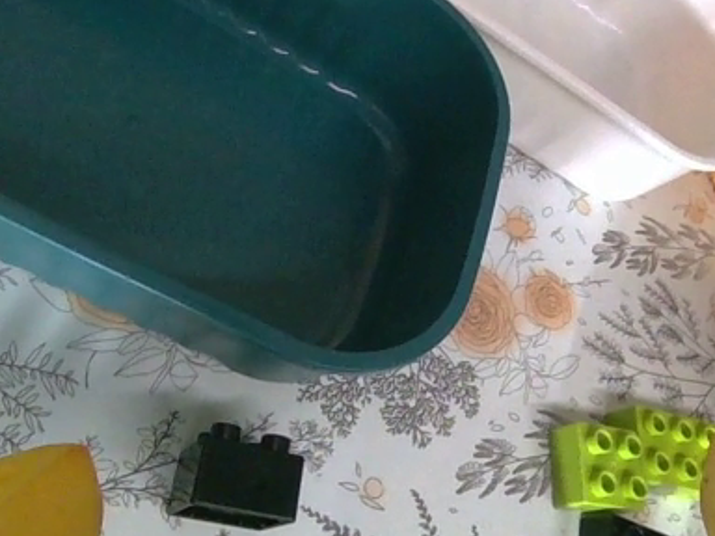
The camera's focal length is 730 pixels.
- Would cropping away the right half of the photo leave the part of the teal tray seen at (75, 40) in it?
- yes
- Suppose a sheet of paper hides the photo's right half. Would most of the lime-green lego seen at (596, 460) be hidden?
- yes
